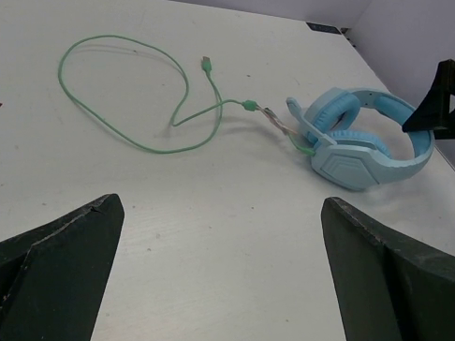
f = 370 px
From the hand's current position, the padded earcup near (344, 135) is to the right.
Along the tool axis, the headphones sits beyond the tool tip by 0.267 m.
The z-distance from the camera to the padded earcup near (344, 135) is 0.554 m.
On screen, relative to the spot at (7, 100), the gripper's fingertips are lower.
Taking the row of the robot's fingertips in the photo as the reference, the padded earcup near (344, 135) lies above it.
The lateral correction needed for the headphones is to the right.
